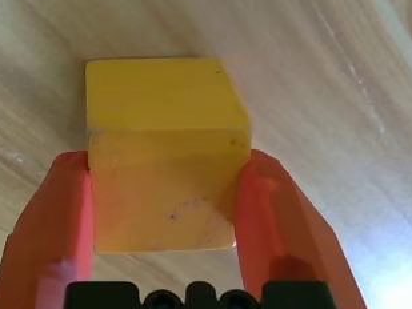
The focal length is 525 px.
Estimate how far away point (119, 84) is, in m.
0.140
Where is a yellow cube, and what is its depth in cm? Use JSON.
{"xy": [162, 160], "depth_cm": 12.7}
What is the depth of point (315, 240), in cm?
10.5
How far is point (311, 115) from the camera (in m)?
0.174
